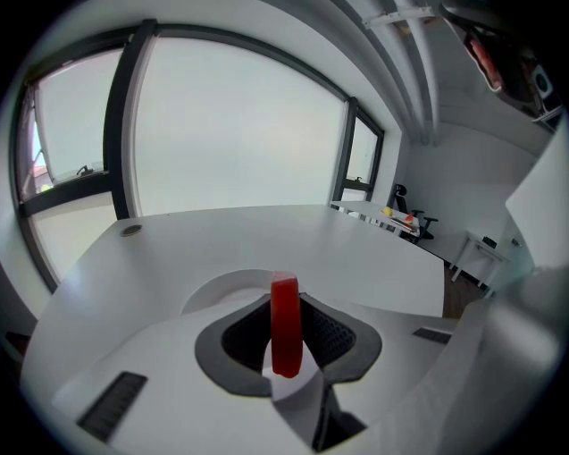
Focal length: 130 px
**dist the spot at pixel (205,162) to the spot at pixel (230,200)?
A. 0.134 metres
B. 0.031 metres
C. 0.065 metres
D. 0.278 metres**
D.

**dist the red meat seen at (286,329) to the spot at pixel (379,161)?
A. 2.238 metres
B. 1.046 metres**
A.

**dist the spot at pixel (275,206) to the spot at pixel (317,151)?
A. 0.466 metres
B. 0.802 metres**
B.

